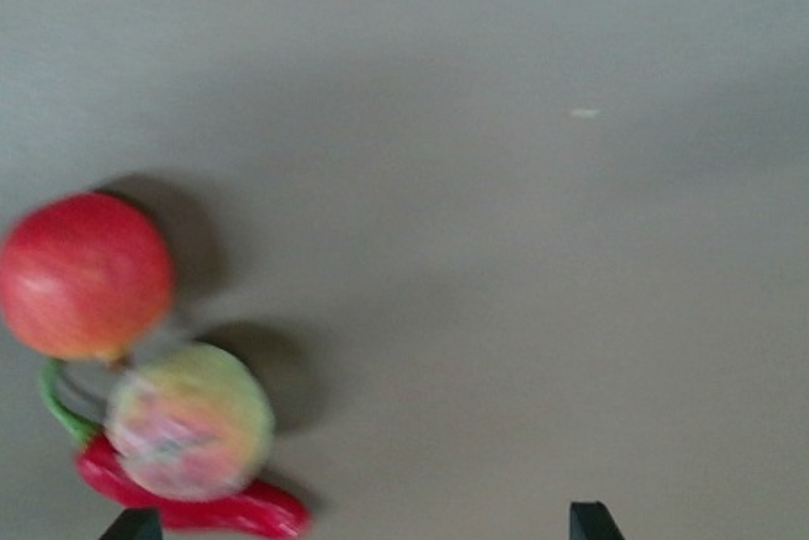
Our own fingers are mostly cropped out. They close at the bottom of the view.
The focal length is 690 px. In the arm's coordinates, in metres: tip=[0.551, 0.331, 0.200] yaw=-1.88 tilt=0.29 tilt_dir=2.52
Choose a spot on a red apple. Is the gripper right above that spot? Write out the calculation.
Red apple: at (81, 271)
Going straight down, the gripper lands at: (421, 234)
Error right in the picture ≈ -0.143 m
Error up in the picture ≈ 0.004 m
Picture right, in the arm's axes = (cos(yaw), sin(yaw)) = (cos(-1.88), sin(-1.88)) = (-0.304, -0.953)
Picture up, in the arm's axes = (-sin(yaw), cos(yaw)) = (0.953, -0.304)
Move = error right * picture right + error up * picture up = -0.143 * (-0.304, -0.953) + 0.004 * (0.953, -0.304) = (0.047, 0.135) m
New position = tip + move = (0.551, 0.331) + (0.047, 0.135) = (0.598, 0.466) m
Distance to move = sqrt(0.047^2 + 0.135^2) = 0.143 m
Lined up (within 0.02 m)? 0.143 >= 0.02, so no
